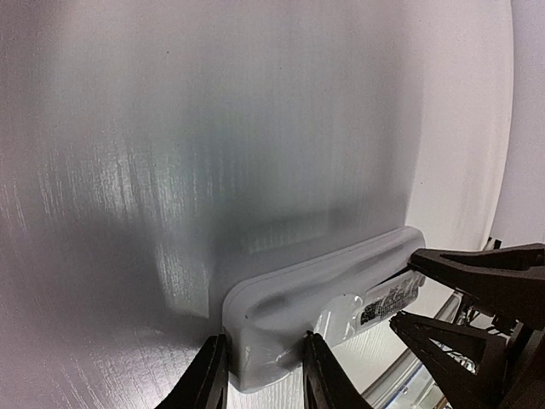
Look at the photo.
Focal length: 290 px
- How far must the jaws travel forward to reach the level of the remote control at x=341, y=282, in centimeters? Digits only.
= 1.7
- Am I supposed to move up or down in my camera frame to point at the remote control?
= up
- The remote control: left or right of the hand?
= right
